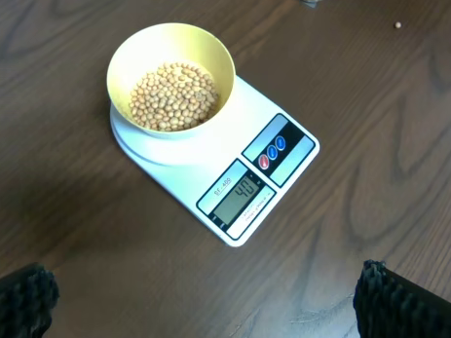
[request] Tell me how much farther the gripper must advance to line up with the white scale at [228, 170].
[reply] 22.6 centimetres
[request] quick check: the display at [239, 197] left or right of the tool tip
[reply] right
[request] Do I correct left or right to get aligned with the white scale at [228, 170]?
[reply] right
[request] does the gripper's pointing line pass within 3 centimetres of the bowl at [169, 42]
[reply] nope
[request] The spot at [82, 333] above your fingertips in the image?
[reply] nope
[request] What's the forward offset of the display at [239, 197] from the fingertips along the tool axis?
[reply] 20.9 centimetres
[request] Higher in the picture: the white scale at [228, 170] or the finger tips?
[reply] the white scale at [228, 170]
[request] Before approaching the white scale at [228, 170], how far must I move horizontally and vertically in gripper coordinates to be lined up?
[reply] 2.2 centimetres right, then 7.1 centimetres down
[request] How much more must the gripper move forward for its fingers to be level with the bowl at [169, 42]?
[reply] 28.0 centimetres
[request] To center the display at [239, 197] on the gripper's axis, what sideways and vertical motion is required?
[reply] 3.2 centimetres right, then 9.3 centimetres down
